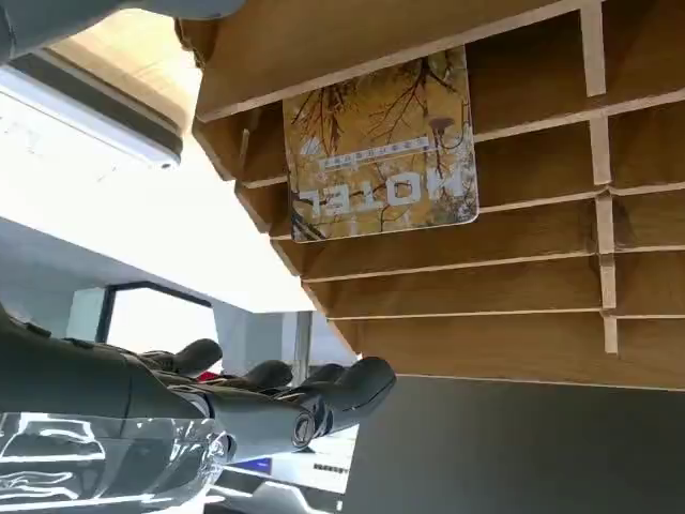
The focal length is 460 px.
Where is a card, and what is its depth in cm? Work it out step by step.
Pixel: (380, 150)
Edge pixels: (286, 156), (472, 133)
Size in the image = sqrt((472 - 286)^2 + (156 - 133)^2) = 187 px
Real size: about 5.2 cm
Distance = focal length * real size / size in the image = 460 * 5.2 / 187 = 12.8 cm
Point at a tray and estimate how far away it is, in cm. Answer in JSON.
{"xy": [505, 278], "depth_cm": 16.3}
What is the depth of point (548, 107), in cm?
10.5
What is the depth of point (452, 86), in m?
0.115
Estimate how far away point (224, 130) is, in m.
0.149
